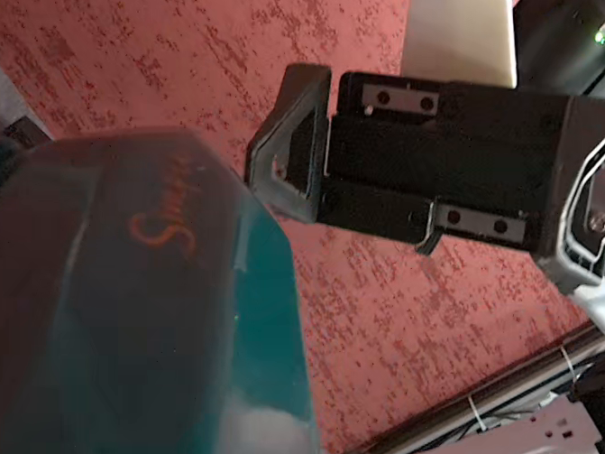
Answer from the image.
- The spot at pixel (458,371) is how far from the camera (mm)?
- ~898 millimetres
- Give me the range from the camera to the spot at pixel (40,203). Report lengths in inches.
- ~3.8 inches
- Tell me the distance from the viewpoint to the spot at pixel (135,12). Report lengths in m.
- ~0.651 metres
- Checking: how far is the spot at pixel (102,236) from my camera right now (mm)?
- ~89 millimetres
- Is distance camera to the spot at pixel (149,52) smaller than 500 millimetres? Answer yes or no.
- no
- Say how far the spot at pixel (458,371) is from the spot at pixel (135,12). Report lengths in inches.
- ~24.7 inches
